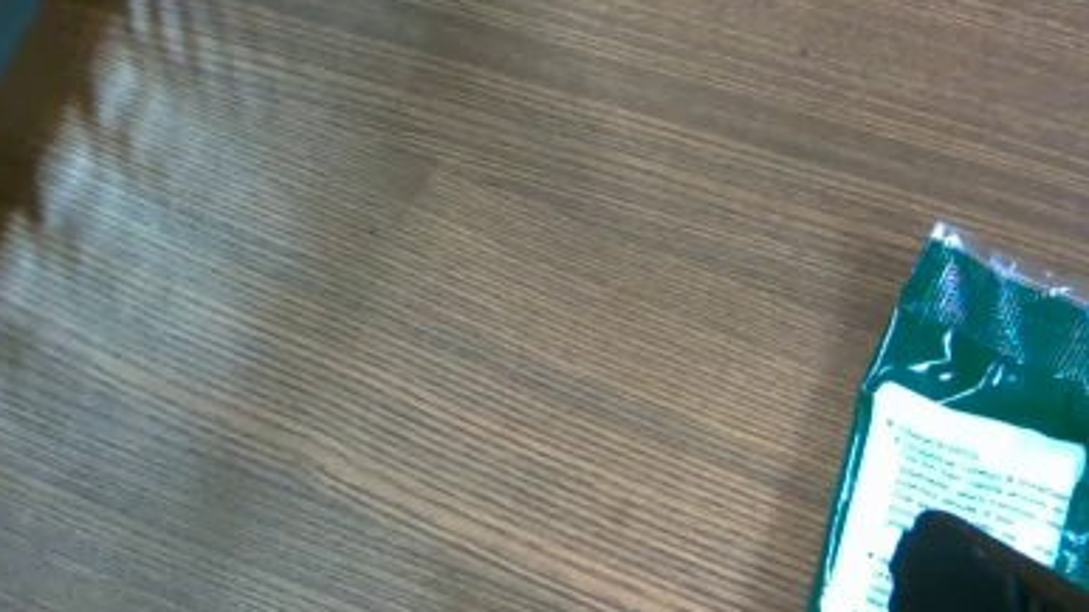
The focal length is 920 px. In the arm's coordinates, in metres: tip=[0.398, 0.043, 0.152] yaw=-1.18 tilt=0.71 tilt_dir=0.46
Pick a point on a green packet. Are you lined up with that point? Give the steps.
Green packet: at (1076, 424)
Where the gripper would land, going straight down: (450, 517)
Error right in the image ~ 0.163 m
Error up in the image ~ 0.025 m
Image right, in the arm's axes = (cos(yaw), sin(yaw)) = (cos(-1.18), sin(-1.18)) = (0.381, -0.925)
Image up, in the arm's axes = (-sin(yaw), cos(yaw)) = (0.925, 0.381)
Move = error right * image right + error up * image up = 0.163 * (0.381, -0.925) + 0.025 * (0.925, 0.381) = (0.085, -0.141) m
Target = tip + move = (0.398, 0.043) + (0.085, -0.141) = (0.483, -0.098) m
Distance to move = sqrt(0.085**2 + (-0.141)**2) = 0.165 m
Lined up (within 0.02 m)? 0.165 >= 0.02, so no
